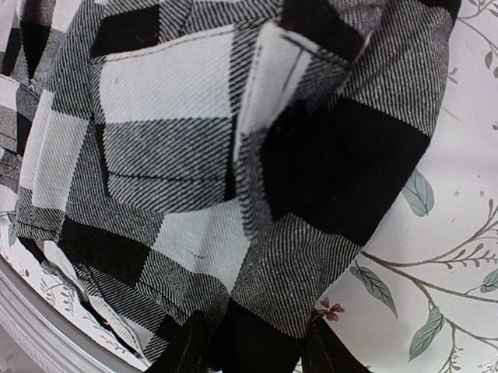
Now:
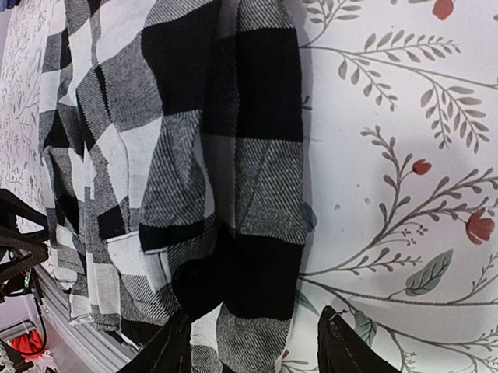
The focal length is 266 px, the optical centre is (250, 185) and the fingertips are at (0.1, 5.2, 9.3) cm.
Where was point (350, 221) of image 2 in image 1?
[462, 212]
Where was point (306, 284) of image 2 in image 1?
[396, 276]
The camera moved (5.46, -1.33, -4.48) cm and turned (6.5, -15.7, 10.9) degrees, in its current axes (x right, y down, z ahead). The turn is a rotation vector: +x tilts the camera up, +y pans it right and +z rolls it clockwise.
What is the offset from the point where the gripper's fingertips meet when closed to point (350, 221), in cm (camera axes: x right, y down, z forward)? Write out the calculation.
In image 1: (462, 212)
Lens distortion: too large to triangulate
Depth by eye ≈ 9.3 cm
Right of the camera ≈ 3.7 cm
Down from the camera ≈ 1.4 cm
From the fingertips = (right, down, depth) - fingertips = (3.7, 1.4, 9.3) - (0.1, 5.2, 9.3) = (3.6, -3.8, 0.0) cm
Would the fingertips close on that exact spot? no
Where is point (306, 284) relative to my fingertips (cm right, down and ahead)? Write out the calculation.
In image 1: (396, 276)
Lens distortion: too large to triangulate
Depth by eye ≈ 10.5 cm
Right of the camera ≈ 2.3 cm
Down from the camera ≈ 4.2 cm
From the fingertips = (right, down, depth) - fingertips = (2.3, 4.2, 10.5) - (0.1, 5.2, 9.3) = (2.2, -1.0, 1.2) cm
Would the fingertips close on that exact spot? maybe
